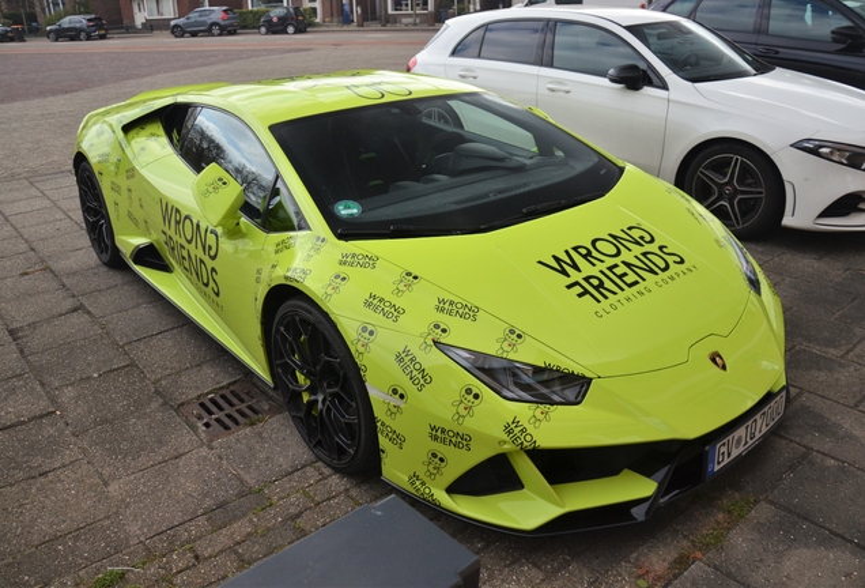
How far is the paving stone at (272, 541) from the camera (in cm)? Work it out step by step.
Endpoints: (241, 556), (298, 527)
True size: about 21.8 cm
Size in pixels = sqrt((298 - 241)^2 + (556 - 527)^2) = 64 px
Focal length: about 760 px
Depth = focal length * true size / size in pixels = 760 * 21.8 / 64 = 258.9 cm
